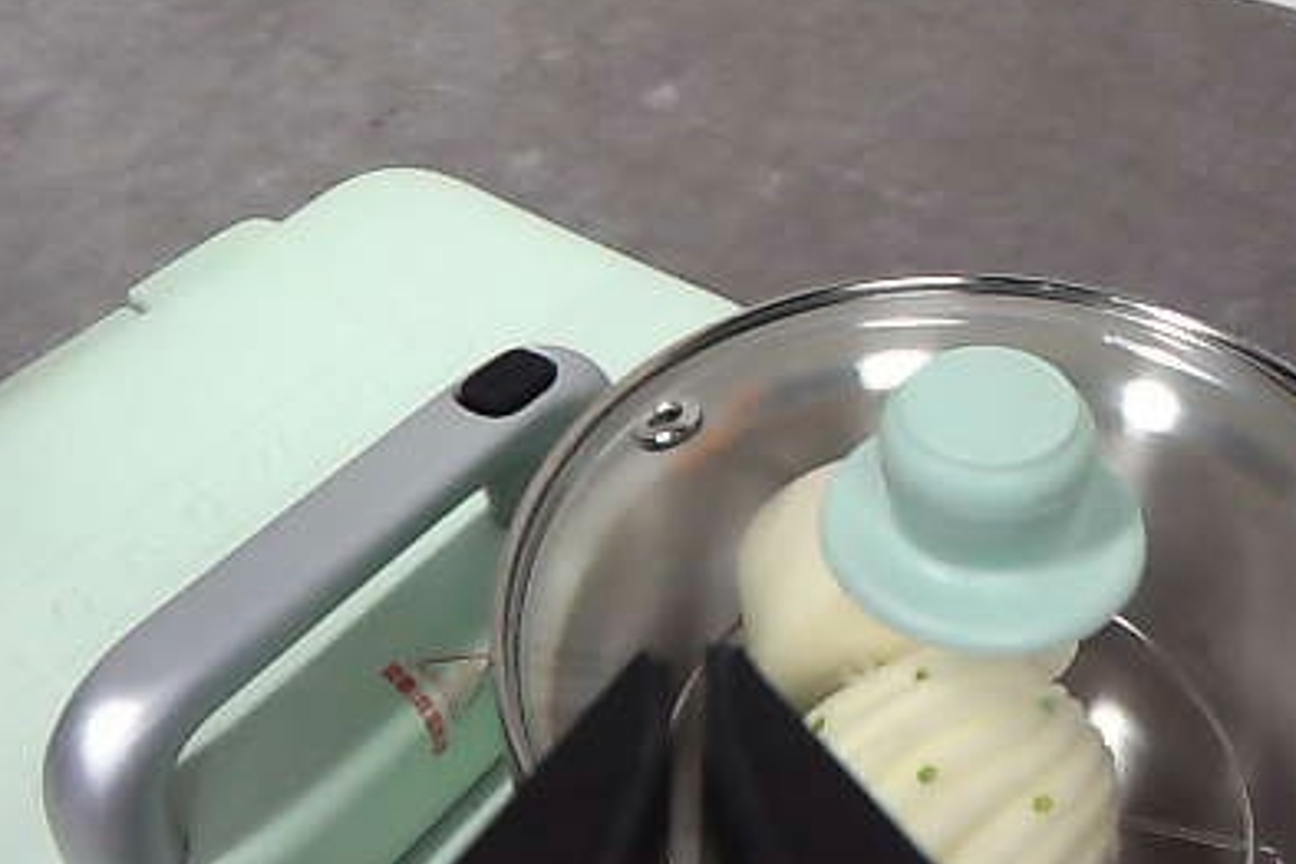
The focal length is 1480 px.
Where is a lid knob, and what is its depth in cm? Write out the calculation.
Position in the image: (977, 529)
Endpoints: (885, 413), (1097, 625)
Size in the image = sqrt((1097 - 885)^2 + (625 - 413)^2) = 300 px
Real size ≈ 4.3 cm
Distance from the camera = focal length * real size / size in the image = 1480 * 4.3 / 300 = 21.2 cm
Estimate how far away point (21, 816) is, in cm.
28.4
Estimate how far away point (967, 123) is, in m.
0.603
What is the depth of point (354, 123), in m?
0.635
